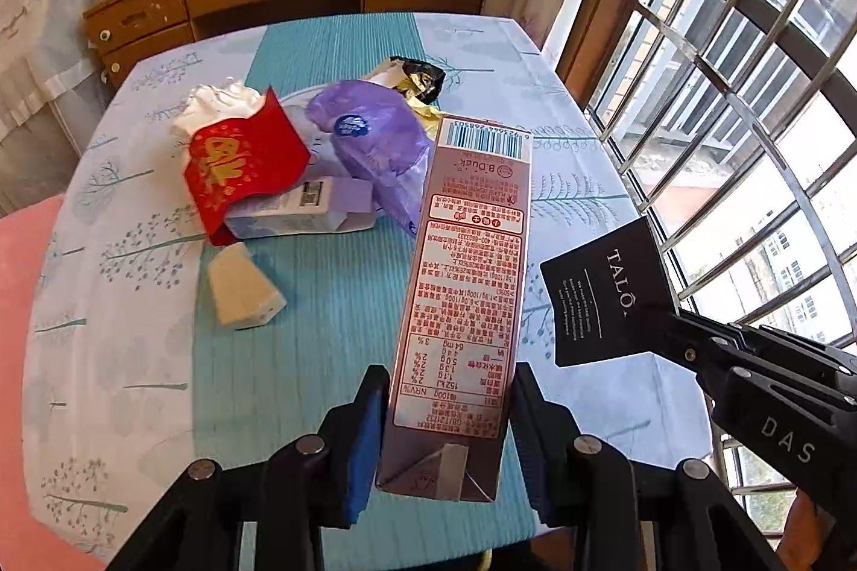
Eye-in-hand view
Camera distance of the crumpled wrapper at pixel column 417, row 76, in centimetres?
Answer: 30.3 cm
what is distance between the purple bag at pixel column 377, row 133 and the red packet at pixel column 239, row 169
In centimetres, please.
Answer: 10.4 cm
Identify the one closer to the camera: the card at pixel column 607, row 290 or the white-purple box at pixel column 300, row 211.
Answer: the card
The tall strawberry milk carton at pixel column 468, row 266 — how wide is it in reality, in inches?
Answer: 1.3 in
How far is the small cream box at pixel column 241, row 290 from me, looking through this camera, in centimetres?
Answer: 22.6 cm
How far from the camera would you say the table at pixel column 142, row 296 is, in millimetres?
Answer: 232 mm
